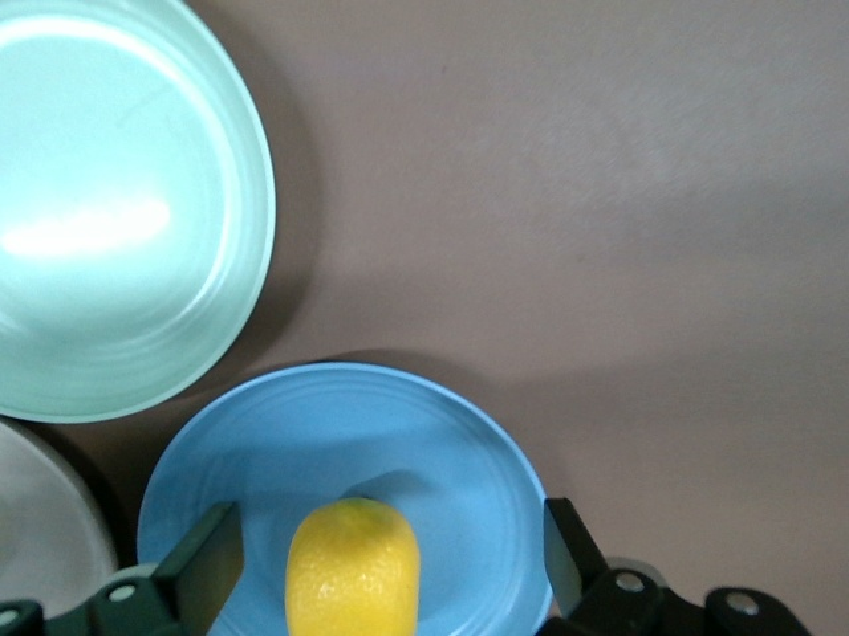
As seen in the picture, which way should the gripper move horizontally to make room between itself and the blue plate near (453, 451)?
(A) left (B) right
A
Hey, can you tell whether the lemon near (353, 566) is left or right of the gripper in this picture?
(A) right (B) left
B
Gripper should avoid the lemon near (353, 566). Up or down in the image?
(A) up (B) down
A
To get to the blue plate near (453, 451), what vertical direction in the photo does the lemon near (353, 566) need to move in?
(A) down (B) up
B
Along the gripper's pointing axis, does a displacement of 60 millimeters bring the fingertips beyond the plane level with the lemon near (353, 566)?
(A) No (B) Yes
B
